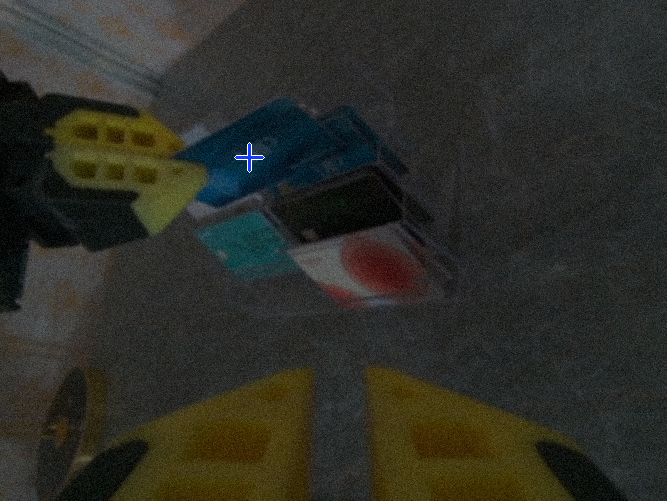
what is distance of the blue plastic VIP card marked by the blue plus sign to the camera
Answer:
22.8 cm.
